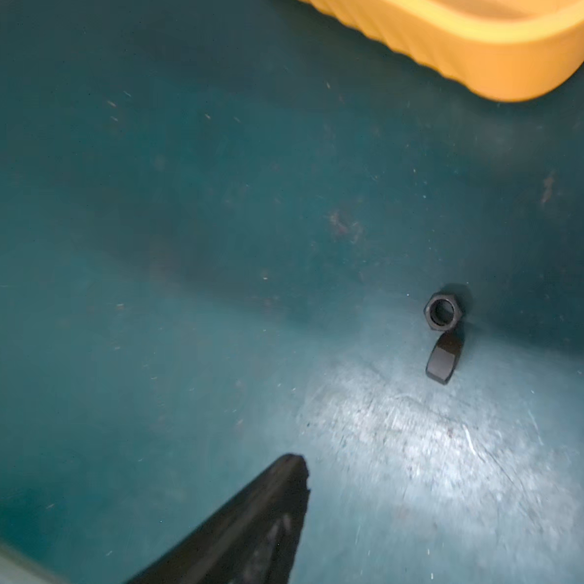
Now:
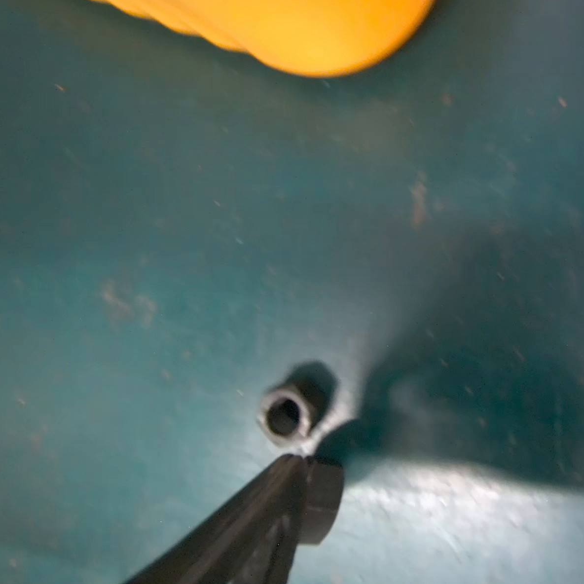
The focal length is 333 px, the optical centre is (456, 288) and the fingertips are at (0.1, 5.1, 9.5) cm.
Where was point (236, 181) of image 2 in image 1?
[428, 158]
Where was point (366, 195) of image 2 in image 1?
[512, 180]
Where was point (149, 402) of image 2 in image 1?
[348, 291]
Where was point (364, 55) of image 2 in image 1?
[532, 92]
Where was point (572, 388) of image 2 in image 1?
out of view
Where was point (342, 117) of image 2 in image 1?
[505, 127]
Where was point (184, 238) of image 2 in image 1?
[388, 190]
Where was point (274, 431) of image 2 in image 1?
[433, 320]
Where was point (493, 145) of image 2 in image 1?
out of view
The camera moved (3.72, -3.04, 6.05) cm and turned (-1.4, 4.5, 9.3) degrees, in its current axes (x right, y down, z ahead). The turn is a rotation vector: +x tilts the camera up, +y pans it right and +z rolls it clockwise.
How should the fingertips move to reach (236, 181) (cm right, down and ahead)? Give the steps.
Match in image 1: (428, 158)
Lens distortion: small
Without the rotation = (428, 158) rotated by (1.4, -4.5, -9.3) degrees = (379, 155)
Parallax in x = 379 - 236 = 143 px
Pixels from centre = 379 - 456 = -77 px
Depth = (focal length · move right - pixels from centre · move ahead) / parallax = (333 · 3.72 - (-77) · 6.05) / 143 = (1238.76 - (-465.85)) / 143 = 1704.61 / 143 = 11.9 cm
Right of the camera ≈ -7.9 cm
Down from the camera ≈ -3.6 cm
From the fingertips = (right, down, depth) - fingertips = (-7.9, -3.6, 11.9) - (0.1, 5.1, 9.5) = (-8.0, -8.7, 2.4) cm
Between the fingers? no
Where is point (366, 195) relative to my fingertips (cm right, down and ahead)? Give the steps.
Match in image 1: (512, 180)
Lens distortion: small
Without the rotation = (512, 180) rotated by (1.4, -4.5, -9.3) degrees = (467, 166)
Parallax in x = 467 - 366 = 101 px
Pixels from centre = 467 - 456 = 11 px
Depth = (focal length · move right - pixels from centre · move ahead) / parallax = (333 · 3.72 - 11 · 6.05) / 101 = (1238.76 - 66.55) / 101 = 1172.21 / 101 = 11.6 cm
Right of the camera ≈ -3.1 cm
Down from the camera ≈ -3.0 cm
From the fingertips = (right, down, depth) - fingertips = (-3.1, -3.0, 11.6) - (0.1, 5.1, 9.5) = (-3.2, -8.1, 2.1) cm
Between the fingers? no
